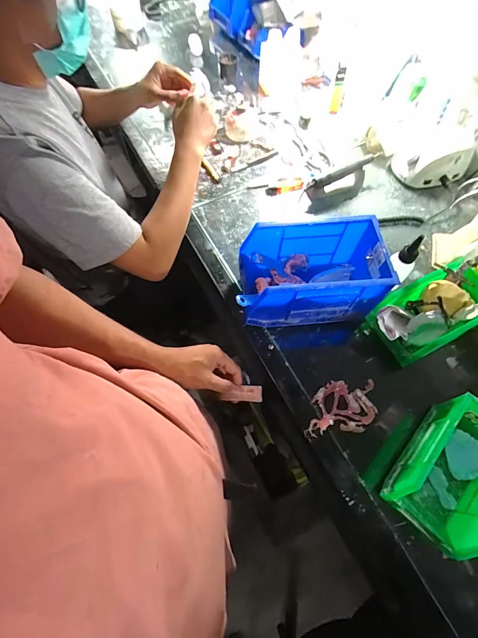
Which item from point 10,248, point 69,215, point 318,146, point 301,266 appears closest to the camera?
point 10,248

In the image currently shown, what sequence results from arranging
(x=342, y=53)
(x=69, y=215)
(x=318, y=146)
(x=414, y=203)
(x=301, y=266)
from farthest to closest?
1. (x=342, y=53)
2. (x=318, y=146)
3. (x=414, y=203)
4. (x=301, y=266)
5. (x=69, y=215)

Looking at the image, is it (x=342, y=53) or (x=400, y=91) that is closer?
(x=400, y=91)

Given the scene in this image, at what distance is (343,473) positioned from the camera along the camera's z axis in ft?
1.484

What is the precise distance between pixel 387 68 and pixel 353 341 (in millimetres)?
881

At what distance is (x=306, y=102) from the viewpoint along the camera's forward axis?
32.67 inches

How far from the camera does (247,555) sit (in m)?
1.068

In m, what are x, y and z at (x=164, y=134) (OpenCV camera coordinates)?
(-0.177, -0.438, 0.756)

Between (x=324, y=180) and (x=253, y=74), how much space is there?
0.477 metres

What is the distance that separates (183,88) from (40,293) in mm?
534

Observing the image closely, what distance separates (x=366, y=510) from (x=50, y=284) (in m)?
0.502

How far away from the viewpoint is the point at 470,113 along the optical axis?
651 millimetres

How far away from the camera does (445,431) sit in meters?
0.403

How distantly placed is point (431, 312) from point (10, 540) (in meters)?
0.537

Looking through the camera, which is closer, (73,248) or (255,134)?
(73,248)

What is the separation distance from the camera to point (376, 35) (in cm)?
88.2

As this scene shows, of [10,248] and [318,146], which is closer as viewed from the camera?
[10,248]

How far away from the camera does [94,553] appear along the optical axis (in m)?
0.159

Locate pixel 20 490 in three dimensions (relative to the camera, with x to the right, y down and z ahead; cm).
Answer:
(-9.1, 7.2, 13.3)

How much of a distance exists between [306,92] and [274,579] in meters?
1.428

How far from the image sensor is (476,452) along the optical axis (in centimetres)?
43.9

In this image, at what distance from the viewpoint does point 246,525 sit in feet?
3.688

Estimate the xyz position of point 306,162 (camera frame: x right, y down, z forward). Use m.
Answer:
(0.155, -0.358, 0.730)
